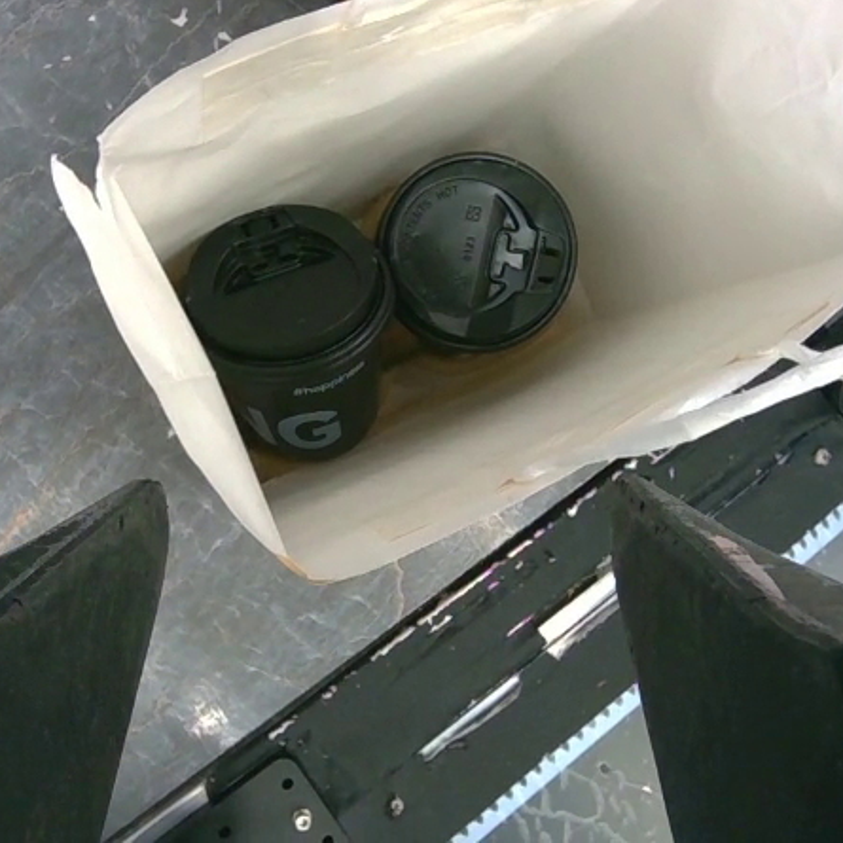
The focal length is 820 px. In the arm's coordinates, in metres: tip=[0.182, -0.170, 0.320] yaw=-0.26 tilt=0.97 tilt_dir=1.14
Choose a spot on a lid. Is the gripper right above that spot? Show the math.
Lid: pixel (480, 241)
Spot straight below the gripper: (263, 467)
Gap right in the picture ≈ 0.087 m
Gap up in the picture ≈ 0.099 m
Picture right, in the arm's axes = (cos(yaw), sin(yaw)) = (cos(-0.26), sin(-0.26)) = (0.966, -0.257)
Picture up, in the arm's axes = (-sin(yaw), cos(yaw)) = (0.257, 0.966)
Move = gap right × picture right + gap up × picture up = 0.087 × (0.966, -0.257) + 0.099 × (0.257, 0.966) = (0.109, 0.073) m
Goal = tip + move = (0.182, -0.170) + (0.109, 0.073) = (0.291, -0.097) m
Distance to move = √(0.109² + 0.073²) = 0.131 m
Lined up (within 0.02 m)? 0.131 ≥ 0.02, so no
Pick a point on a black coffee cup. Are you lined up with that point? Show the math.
Black coffee cup: pixel (285, 288)
Spot straight below the gripper: (263, 467)
Gap right in the picture ≈ 0.002 m
Gap up in the picture ≈ 0.073 m
Picture right, in the arm's axes = (cos(yaw), sin(yaw)) = (cos(-0.26), sin(-0.26)) = (0.966, -0.257)
Picture up, in the arm's axes = (-sin(yaw), cos(yaw)) = (0.257, 0.966)
Move = gap right × picture right + gap up × picture up = 0.002 × (0.966, -0.257) + 0.073 × (0.257, 0.966) = (0.021, 0.070) m
Goal = tip + move = (0.182, -0.170) + (0.021, 0.070) = (0.203, -0.100) m
Distance to move = √(0.021² + 0.070²) = 0.073 m
Lined up (within 0.02 m)? 0.073 ≥ 0.02, so no
